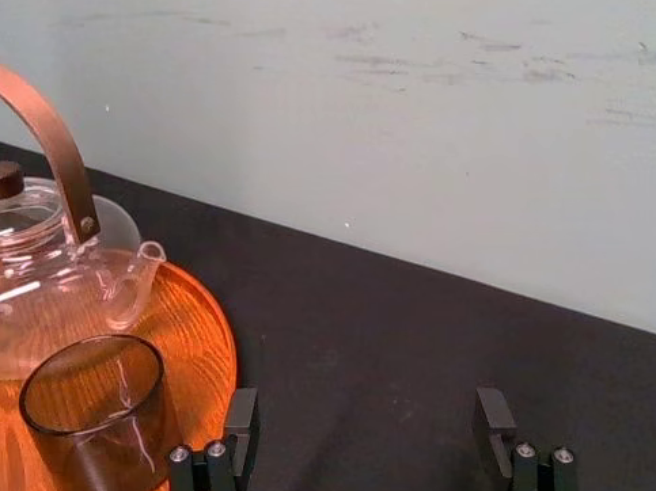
Q: Judging from the image, how far is pixel (x=131, y=31) from pixel (x=618, y=3)?
(A) 22.7 centimeters
(B) 76.9 centimeters
(C) 41.8 centimeters
(D) 12.4 centimeters
A: C
Q: Quick one: pixel (x=490, y=206) or pixel (x=276, y=151), which is farther out from the camera?
(A) pixel (x=276, y=151)
(B) pixel (x=490, y=206)
A: A
Q: Of pixel (x=618, y=3) and pixel (x=131, y=31), which sits deeper in the scene?
(A) pixel (x=131, y=31)
(B) pixel (x=618, y=3)
A: A
Q: What's the straight distance from pixel (x=624, y=323) over to pixel (x=490, y=206)?
(A) 8.8 centimeters
(B) 13.0 centimeters
A: B
Q: Work out whether pixel (x=620, y=133) or pixel (x=385, y=289) is the more distant one.
(A) pixel (x=620, y=133)
(B) pixel (x=385, y=289)
A: B
